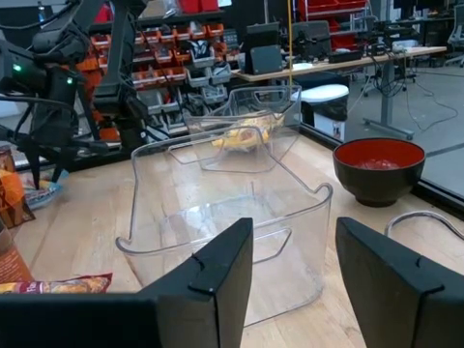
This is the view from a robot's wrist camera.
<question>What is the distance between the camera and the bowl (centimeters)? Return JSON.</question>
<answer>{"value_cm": 37}</answer>
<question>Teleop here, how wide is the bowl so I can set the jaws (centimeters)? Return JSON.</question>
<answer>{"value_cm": 10}</answer>
